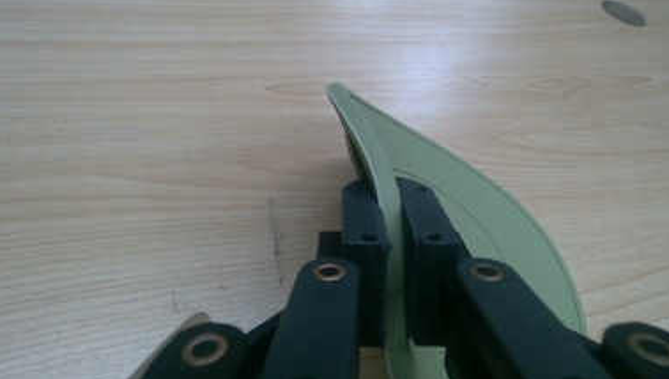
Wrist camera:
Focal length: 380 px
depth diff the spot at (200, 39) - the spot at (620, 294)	6.0 centimeters.
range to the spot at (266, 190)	18.9 centimeters.
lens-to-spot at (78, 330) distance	14.1 centimeters.
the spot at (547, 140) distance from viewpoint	24.7 centimeters.
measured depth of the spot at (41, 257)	15.3 centimeters.
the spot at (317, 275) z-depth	7.2 centimeters.
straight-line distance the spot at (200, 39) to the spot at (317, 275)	22.4 centimeters.
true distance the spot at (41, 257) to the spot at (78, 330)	3.6 centimeters.
